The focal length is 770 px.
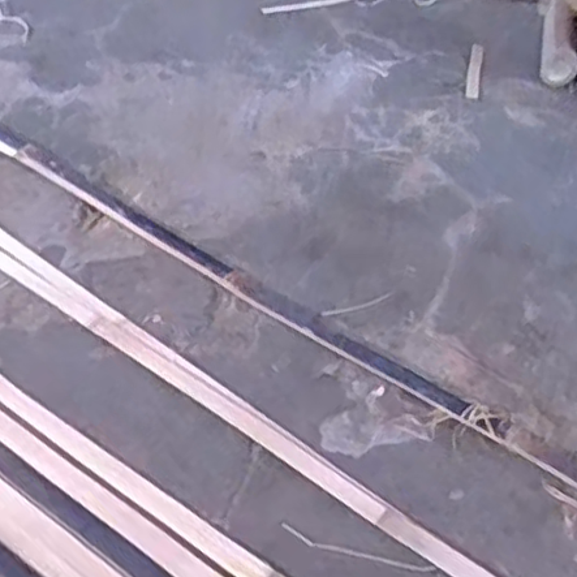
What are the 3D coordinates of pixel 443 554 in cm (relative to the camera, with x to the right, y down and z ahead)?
(14.2, 24.3, 70.9)

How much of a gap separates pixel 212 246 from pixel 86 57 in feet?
1.848

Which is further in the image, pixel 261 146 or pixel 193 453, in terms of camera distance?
pixel 261 146

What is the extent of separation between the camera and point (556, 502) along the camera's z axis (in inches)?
29.66

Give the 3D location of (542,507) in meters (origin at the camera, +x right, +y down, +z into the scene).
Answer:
(0.249, 0.214, 0.751)

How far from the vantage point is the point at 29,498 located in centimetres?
74.5

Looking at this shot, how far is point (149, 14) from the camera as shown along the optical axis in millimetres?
1542

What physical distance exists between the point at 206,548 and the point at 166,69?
3.070ft

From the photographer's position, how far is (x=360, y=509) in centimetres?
74.2

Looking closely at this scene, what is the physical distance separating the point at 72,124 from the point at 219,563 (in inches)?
30.95

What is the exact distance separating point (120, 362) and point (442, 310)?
38.3 centimetres

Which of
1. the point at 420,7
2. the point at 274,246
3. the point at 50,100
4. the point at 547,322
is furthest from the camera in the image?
the point at 420,7

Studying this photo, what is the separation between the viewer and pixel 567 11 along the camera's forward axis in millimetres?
1405

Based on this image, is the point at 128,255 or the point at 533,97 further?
the point at 533,97

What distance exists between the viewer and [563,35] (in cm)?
140.1

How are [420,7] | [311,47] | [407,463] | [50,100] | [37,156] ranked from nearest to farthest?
[407,463] → [37,156] → [50,100] → [311,47] → [420,7]

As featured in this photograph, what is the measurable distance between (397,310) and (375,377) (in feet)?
0.359

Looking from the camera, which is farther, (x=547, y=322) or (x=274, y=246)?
(x=274, y=246)

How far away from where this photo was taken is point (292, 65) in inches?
56.26

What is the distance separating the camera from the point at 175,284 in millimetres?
978

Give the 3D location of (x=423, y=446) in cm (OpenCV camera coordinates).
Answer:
(14.0, 16.2, 79.5)

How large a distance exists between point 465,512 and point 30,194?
728 mm

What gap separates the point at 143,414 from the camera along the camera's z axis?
814 mm
